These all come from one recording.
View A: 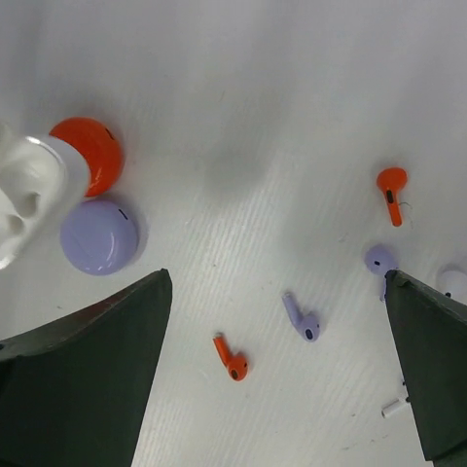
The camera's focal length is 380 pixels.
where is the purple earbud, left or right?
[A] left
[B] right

B

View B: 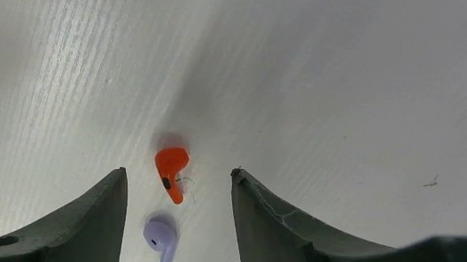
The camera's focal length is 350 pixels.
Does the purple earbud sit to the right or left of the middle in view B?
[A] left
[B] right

A

